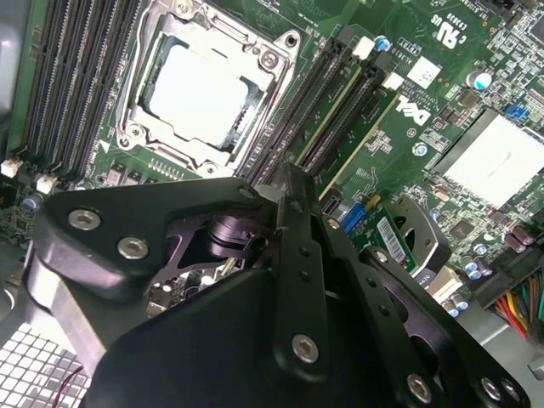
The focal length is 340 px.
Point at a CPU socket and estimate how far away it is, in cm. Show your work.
Location: (212, 80)
Opposite edges: (140, 71), (272, 111)
Size in pixels = √((272 − 140)² + (111 − 71)²) = 138 px
True size ≈ 7.1 cm
Depth = focal length × true size / size in pixels = 340 × 7.1 / 138 = 17.5 cm
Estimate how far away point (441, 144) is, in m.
0.19
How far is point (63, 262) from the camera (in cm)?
6.8
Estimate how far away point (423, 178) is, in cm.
20.0
